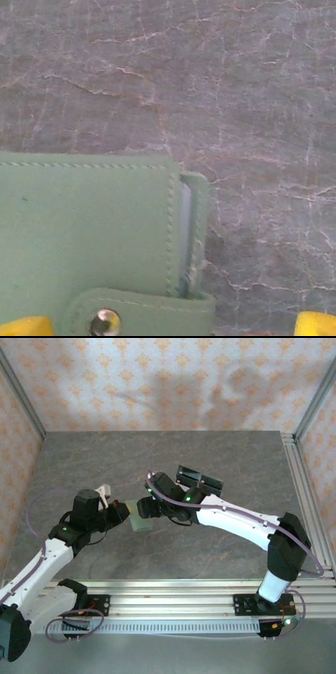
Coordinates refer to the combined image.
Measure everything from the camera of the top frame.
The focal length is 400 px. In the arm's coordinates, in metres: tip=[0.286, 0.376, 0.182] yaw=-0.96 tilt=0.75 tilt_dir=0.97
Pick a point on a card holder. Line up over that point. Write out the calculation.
Card holder: pixel (63, 235)
Going straight down, the gripper lands at: (196, 322)
Error right in the picture: about -0.037 m
Error up in the picture: about 0.024 m
Picture right, in the arm's axes = (cos(yaw), sin(yaw)) = (cos(-0.96), sin(-0.96)) = (0.574, -0.819)
Picture up, in the arm's axes = (-sin(yaw), cos(yaw)) = (0.819, 0.574)
Move = error right * picture right + error up * picture up = -0.037 * (0.574, -0.819) + 0.024 * (0.819, 0.574) = (-0.002, 0.044) m
New position = tip + move = (0.286, 0.376) + (-0.002, 0.044) = (0.284, 0.420) m
Distance to move = sqrt((-0.002)^2 + 0.044^2) = 0.044 m
Lined up before moving (within 0.02 m)? 0.044 >= 0.02, so no
